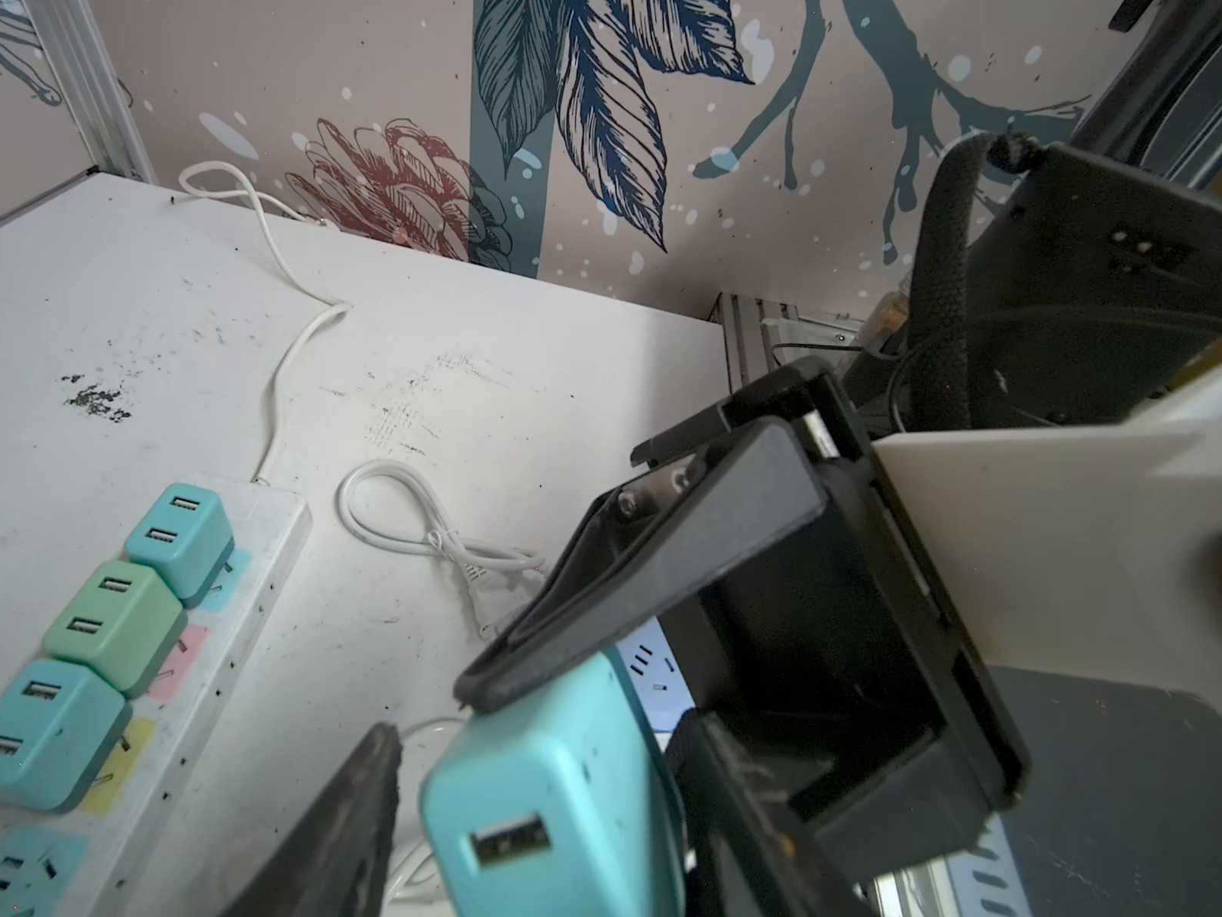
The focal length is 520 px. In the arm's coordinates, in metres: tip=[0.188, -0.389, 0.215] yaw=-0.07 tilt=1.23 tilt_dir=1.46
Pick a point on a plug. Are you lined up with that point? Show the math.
Plug: at (528, 811)
Spot straight below the gripper: (538, 745)
Error right in the picture: about -0.004 m
Error up in the picture: about -0.013 m
Picture right, in the arm's axes = (cos(yaw), sin(yaw)) = (cos(-0.07), sin(-0.07)) = (0.998, -0.070)
Picture up, in the arm's axes = (-sin(yaw), cos(yaw)) = (0.070, 0.998)
Move = error right * picture right + error up * picture up = -0.004 * (0.998, -0.070) + (-0.013) * (0.070, 0.998) = (-0.005, -0.013) m
Target = tip + move = (0.188, -0.389) + (-0.005, -0.013) = (0.183, -0.402) m
Distance to move = sqrt((-0.005)^2 + (-0.013)^2) = 0.014 m
Lined up (within 0.02 m)? 0.014 < 0.02, so yes
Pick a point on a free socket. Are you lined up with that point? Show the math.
Free socket: at (12, 873)
Spot straight below the gripper: (538, 745)
Error right in the picture: about -0.183 m
Error up in the picture: about -0.001 m
Picture right, in the arm's axes = (cos(yaw), sin(yaw)) = (cos(-0.07), sin(-0.07)) = (0.998, -0.070)
Picture up, in the arm's axes = (-sin(yaw), cos(yaw)) = (0.070, 0.998)
Move = error right * picture right + error up * picture up = -0.183 * (0.998, -0.070) + (-0.001) * (0.070, 0.998) = (-0.183, 0.012) m
Target = tip + move = (0.188, -0.389) + (-0.183, 0.012) = (0.005, -0.377) m
Distance to move = sqrt((-0.183)^2 + 0.012^2) = 0.183 m
Lined up (within 0.02 m)? 0.183 >= 0.02, so no
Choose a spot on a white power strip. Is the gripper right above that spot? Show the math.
White power strip: at (257, 604)
Spot straight below the gripper: (538, 745)
Error right in the picture: about -0.134 m
Error up in the picture: about 0.109 m
Picture right, in the arm's axes = (cos(yaw), sin(yaw)) = (cos(-0.07), sin(-0.07)) = (0.998, -0.070)
Picture up, in the arm's axes = (-sin(yaw), cos(yaw)) = (0.070, 0.998)
Move = error right * picture right + error up * picture up = -0.134 * (0.998, -0.070) + 0.109 * (0.070, 0.998) = (-0.126, 0.118) m
Target = tip + move = (0.188, -0.389) + (-0.126, 0.118) = (0.062, -0.271) m
Distance to move = sqrt((-0.126)^2 + 0.118^2) = 0.173 m
Lined up (within 0.02 m)? 0.173 >= 0.02, so no
